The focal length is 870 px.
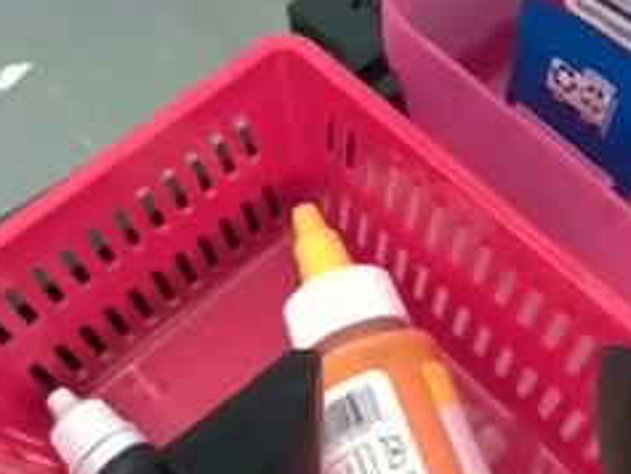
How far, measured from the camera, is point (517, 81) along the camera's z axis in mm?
204

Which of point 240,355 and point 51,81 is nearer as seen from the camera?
point 240,355

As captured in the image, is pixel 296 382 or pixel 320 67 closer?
pixel 296 382

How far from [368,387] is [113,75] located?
4.067ft

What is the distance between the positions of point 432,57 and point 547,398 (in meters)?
0.081

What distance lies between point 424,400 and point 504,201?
0.044m

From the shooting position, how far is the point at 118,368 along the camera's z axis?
0.220 metres

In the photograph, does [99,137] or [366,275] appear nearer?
[366,275]

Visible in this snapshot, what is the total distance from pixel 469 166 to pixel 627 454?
10.7 centimetres

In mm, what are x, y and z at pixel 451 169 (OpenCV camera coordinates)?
(28, -14, 177)

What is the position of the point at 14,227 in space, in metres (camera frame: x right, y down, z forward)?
(-0.060, -0.002, 0.179)

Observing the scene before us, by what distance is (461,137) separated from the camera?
0.189 metres

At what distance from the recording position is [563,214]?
0.173 m

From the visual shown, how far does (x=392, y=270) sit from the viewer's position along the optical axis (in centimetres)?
21.3

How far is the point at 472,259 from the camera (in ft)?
0.605

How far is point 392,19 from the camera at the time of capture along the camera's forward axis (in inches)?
7.34

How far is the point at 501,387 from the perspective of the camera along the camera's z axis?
0.669 feet

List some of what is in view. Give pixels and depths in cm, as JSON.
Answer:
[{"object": "red basket", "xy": [158, 246], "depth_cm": 20.8}, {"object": "smaller white-capped bottle", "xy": [89, 438], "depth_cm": 19.7}, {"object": "white cap", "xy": [344, 304], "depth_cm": 19.0}]
